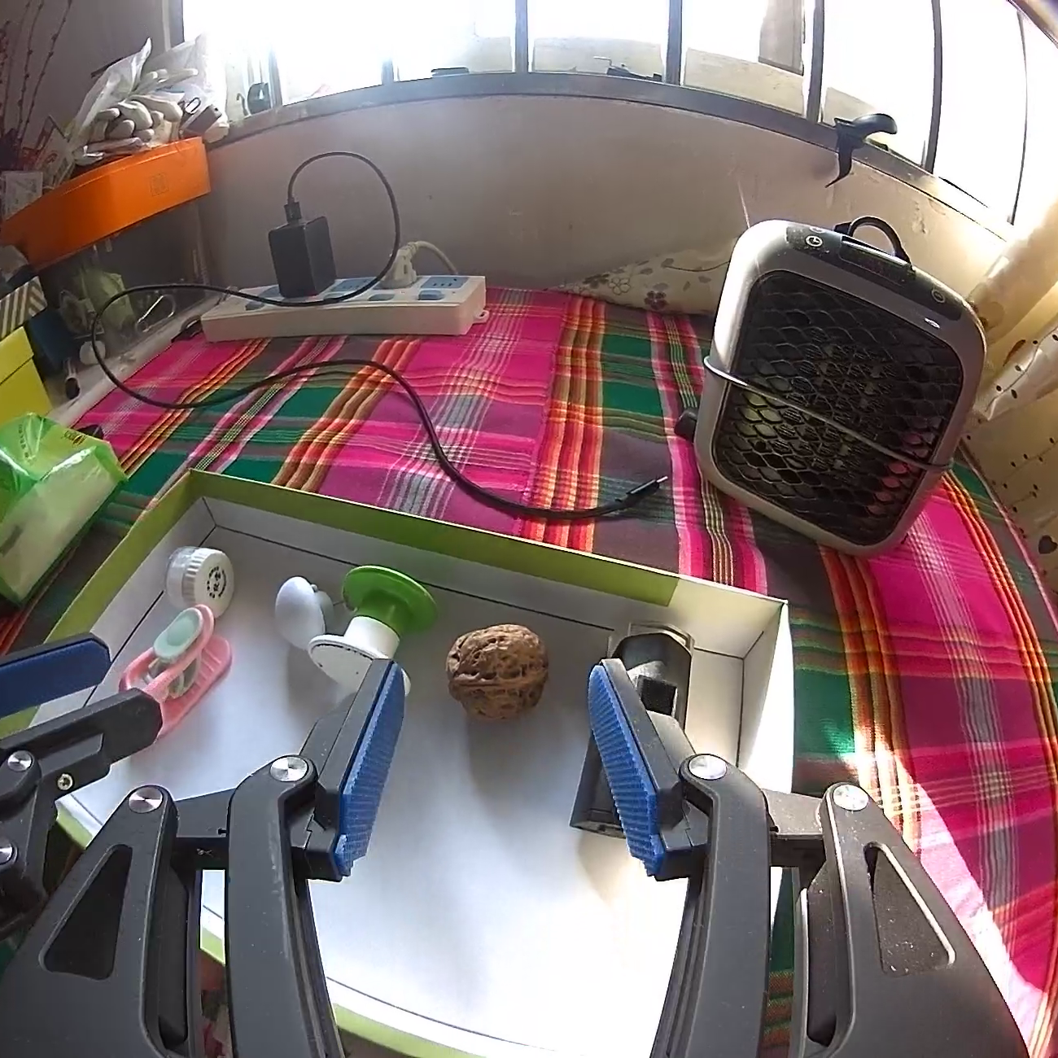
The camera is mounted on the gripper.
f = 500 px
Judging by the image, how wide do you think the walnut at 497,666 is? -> 2.9 centimetres
